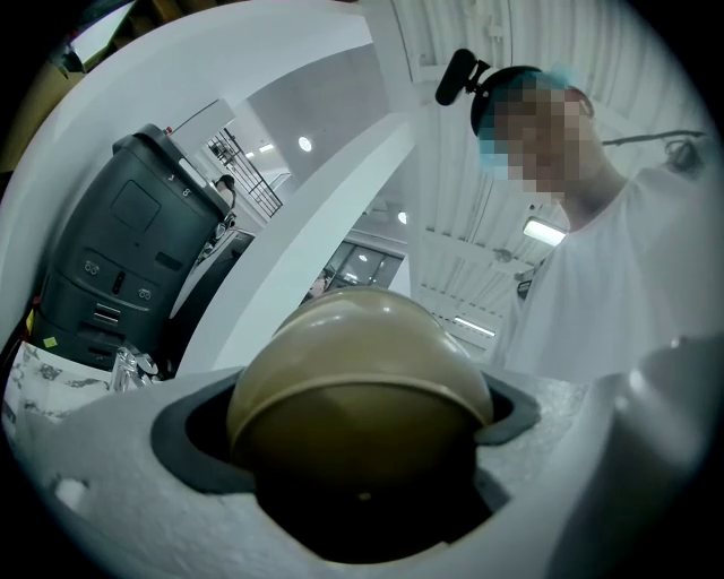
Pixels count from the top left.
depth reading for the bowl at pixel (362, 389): 7.0 cm.
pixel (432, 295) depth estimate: 399.5 cm.
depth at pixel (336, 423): 6.8 cm.
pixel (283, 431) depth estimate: 6.7 cm.
